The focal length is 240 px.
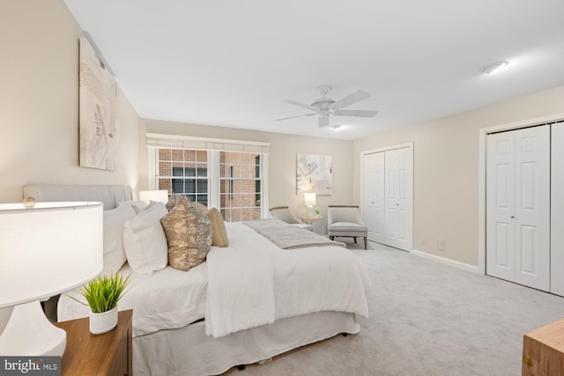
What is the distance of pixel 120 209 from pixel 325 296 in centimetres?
170

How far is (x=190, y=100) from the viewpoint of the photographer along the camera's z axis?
3.32 meters

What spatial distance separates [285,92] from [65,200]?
7.90ft

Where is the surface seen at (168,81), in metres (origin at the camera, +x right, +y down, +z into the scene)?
(-1.28, -1.20, 2.73)

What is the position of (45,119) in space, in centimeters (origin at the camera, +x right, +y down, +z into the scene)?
(-136, -40, 140)

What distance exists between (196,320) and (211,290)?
246 mm

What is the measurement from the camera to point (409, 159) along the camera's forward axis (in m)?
4.59

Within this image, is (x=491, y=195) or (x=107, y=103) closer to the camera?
(x=107, y=103)

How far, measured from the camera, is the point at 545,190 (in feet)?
9.64

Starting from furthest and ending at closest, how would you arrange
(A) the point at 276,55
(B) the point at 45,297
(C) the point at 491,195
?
(C) the point at 491,195
(A) the point at 276,55
(B) the point at 45,297

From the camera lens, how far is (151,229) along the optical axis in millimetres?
1590

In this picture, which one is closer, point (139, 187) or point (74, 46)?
point (74, 46)

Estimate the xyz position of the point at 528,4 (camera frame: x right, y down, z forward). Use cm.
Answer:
(157, -117, 154)

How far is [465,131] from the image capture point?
3699mm

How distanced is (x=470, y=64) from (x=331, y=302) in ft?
8.31

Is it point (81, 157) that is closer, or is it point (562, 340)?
point (562, 340)

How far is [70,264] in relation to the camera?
0.74 metres

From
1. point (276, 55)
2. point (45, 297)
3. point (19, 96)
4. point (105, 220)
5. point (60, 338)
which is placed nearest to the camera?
point (45, 297)

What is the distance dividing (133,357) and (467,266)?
168 inches

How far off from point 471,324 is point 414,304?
495 mm

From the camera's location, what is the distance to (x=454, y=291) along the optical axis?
2.92 m

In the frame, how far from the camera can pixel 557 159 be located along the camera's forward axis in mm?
2842

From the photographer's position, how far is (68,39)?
63.6 inches
